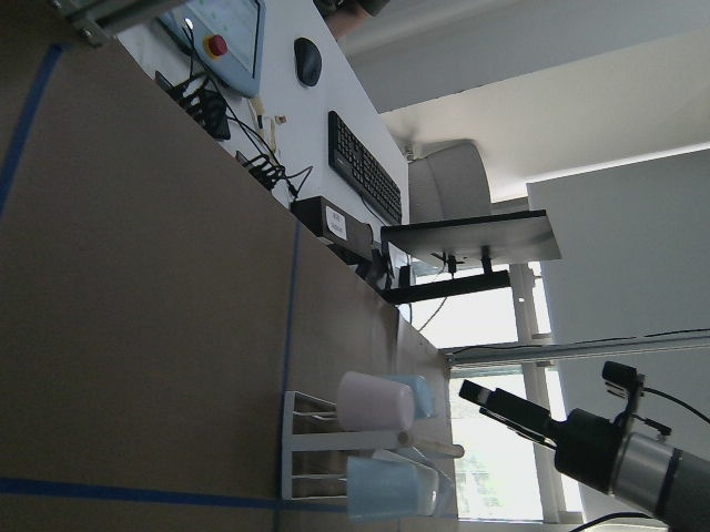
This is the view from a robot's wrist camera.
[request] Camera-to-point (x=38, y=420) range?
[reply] About 35.1 cm
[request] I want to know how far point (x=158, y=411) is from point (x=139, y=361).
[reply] About 4.4 cm
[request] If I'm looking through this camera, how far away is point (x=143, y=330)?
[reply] About 43.6 cm
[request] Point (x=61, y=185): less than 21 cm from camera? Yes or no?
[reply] No
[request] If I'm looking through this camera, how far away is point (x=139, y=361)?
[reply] About 42.4 cm
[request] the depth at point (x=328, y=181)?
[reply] About 92.8 cm
